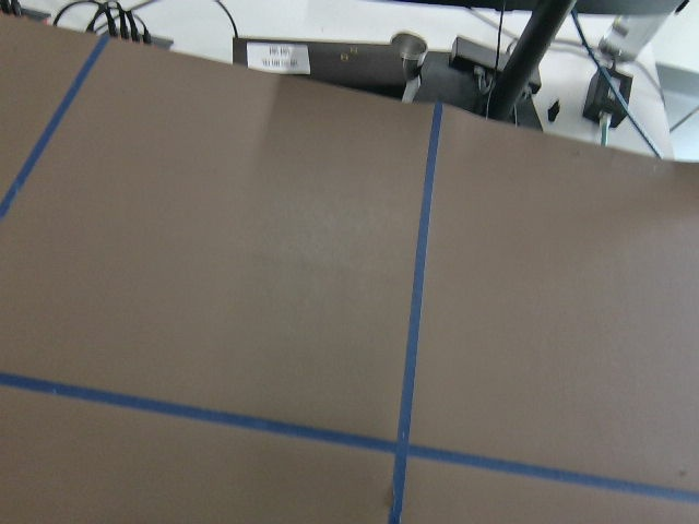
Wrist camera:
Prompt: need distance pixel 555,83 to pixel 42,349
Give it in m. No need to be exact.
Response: About 0.80 m.

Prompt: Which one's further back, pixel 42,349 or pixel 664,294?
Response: Pixel 664,294, it's more distant.

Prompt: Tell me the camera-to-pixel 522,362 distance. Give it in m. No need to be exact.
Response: It's 0.48 m away.

